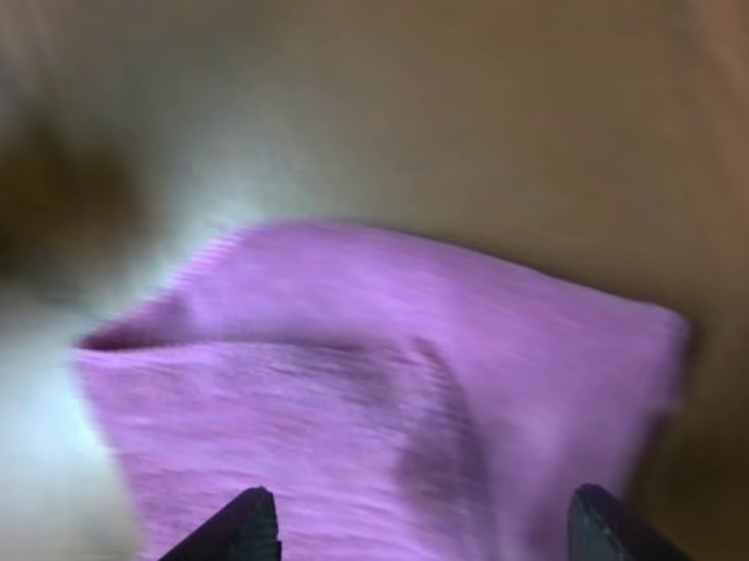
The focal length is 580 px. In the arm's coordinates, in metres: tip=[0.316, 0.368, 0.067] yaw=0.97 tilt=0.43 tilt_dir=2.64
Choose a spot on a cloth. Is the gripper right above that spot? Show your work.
Cloth: at (359, 367)
Going straight down, the gripper lands at: (428, 436)
Error right in the picture ≈ -0.021 m
Error up in the picture ≈ 0.020 m
Picture right, in the arm's axes = (cos(yaw), sin(yaw)) = (cos(0.97), sin(0.97)) = (0.565, 0.825)
Picture up, in the arm's axes = (-sin(yaw), cos(yaw)) = (-0.825, 0.565)
Move = error right × picture right + error up × picture up = -0.021 × (0.565, 0.825) + 0.020 × (-0.825, 0.565) = (-0.028, -0.006) m
Goal = tip + move = (0.316, 0.368) + (-0.028, -0.006) = (0.288, 0.362) m
Length of the move = √((-0.028)² + (-0.006)²) = 0.029 m
Lined up (within 0.02 m)? 0.029 ≥ 0.02, so no
